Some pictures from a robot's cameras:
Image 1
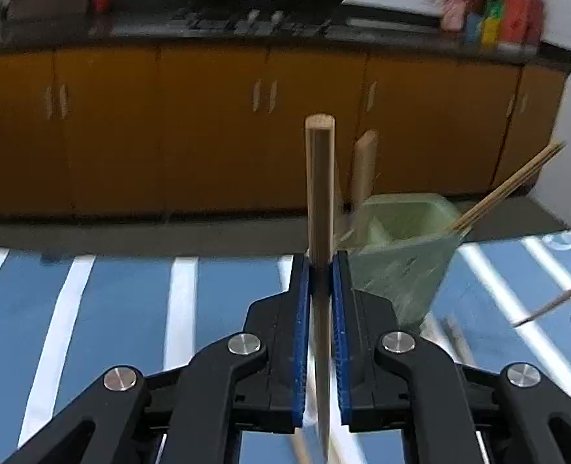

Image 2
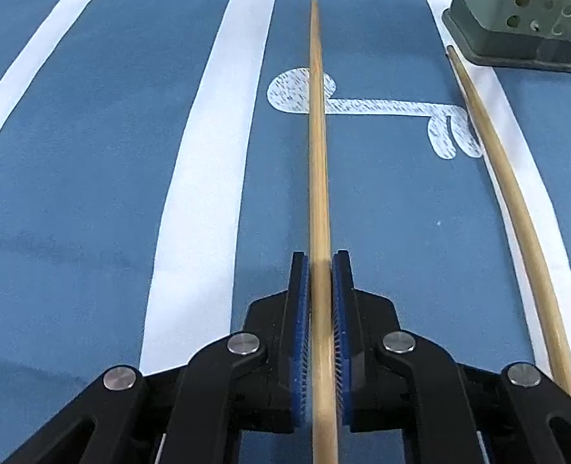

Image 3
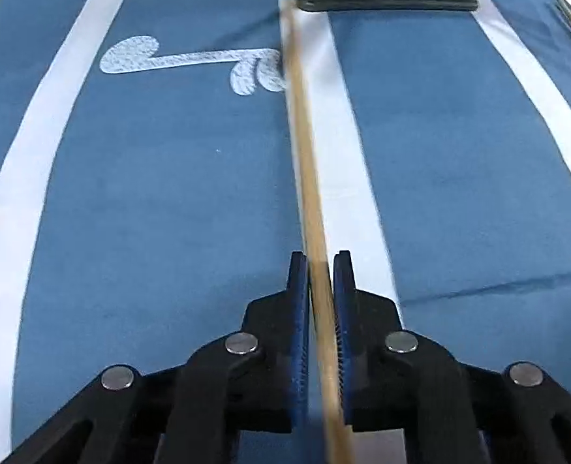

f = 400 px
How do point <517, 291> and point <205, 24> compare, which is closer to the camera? Point <517, 291>
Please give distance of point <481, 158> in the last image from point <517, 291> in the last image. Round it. 6 cm
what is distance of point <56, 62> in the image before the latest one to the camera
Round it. 19 cm
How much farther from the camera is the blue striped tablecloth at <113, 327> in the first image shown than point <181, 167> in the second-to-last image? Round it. 23 cm
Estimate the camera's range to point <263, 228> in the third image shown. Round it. 14 cm
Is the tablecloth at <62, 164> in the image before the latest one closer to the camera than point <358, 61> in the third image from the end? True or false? True
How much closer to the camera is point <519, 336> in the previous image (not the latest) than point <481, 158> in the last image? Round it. 4 cm
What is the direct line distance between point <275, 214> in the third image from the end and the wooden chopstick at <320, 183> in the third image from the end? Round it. 161 cm
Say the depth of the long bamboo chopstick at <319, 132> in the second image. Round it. 16 cm
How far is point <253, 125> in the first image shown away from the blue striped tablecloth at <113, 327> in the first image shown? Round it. 114 cm
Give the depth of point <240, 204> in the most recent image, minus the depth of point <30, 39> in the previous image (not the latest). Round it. -5 cm
